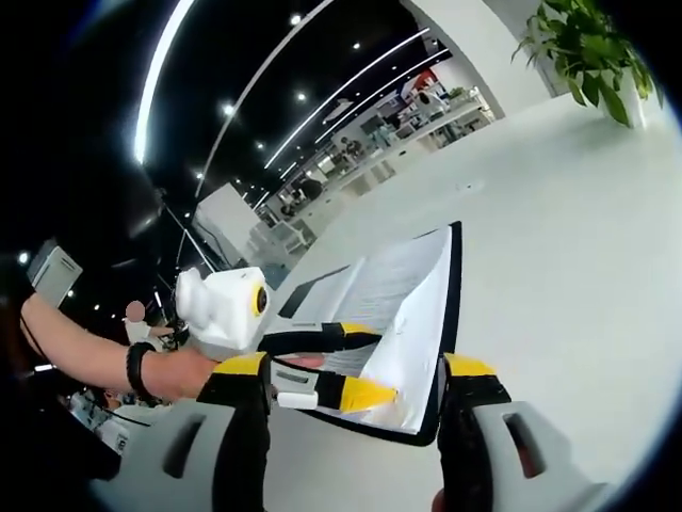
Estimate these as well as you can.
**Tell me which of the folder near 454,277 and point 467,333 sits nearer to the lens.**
The nearer one is point 467,333.

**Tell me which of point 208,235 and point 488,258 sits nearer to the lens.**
The nearer one is point 488,258.

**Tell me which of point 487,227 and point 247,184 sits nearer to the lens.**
The nearer one is point 487,227.

